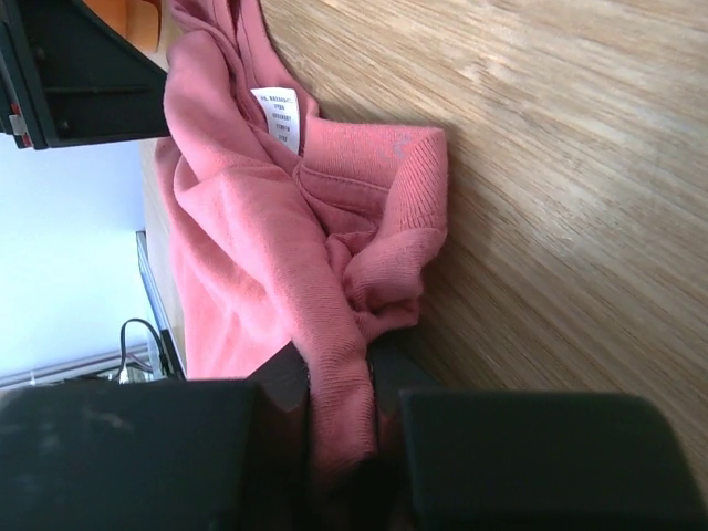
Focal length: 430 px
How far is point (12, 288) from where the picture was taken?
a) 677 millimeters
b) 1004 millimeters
a

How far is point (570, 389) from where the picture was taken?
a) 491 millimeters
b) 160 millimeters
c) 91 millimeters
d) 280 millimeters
c

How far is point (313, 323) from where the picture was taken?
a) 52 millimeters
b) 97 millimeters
b

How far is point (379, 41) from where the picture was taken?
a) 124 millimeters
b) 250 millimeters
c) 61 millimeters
a

